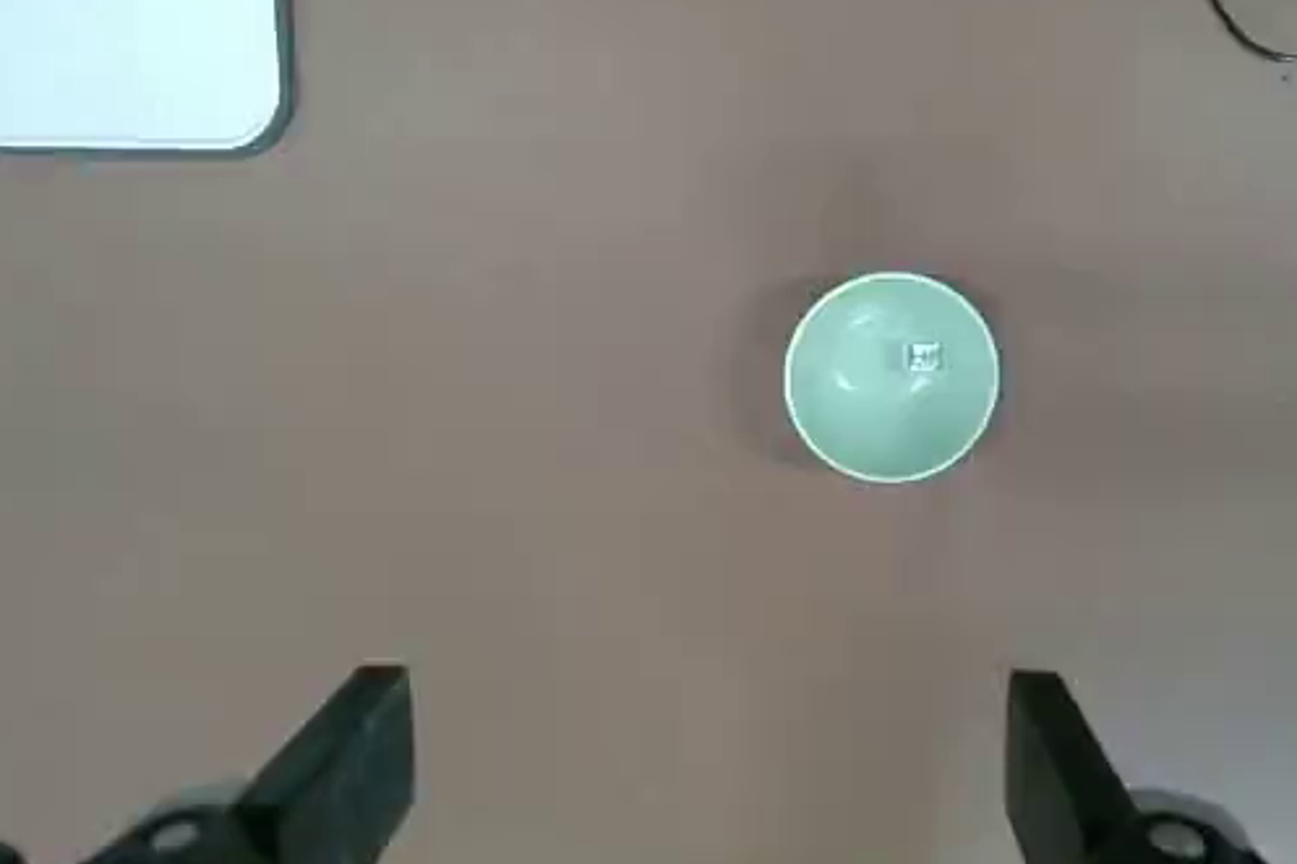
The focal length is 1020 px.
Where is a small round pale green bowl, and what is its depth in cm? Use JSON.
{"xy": [896, 369], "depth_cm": 61.2}
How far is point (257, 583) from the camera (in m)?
0.65
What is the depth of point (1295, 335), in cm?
61.5
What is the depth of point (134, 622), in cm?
66.0
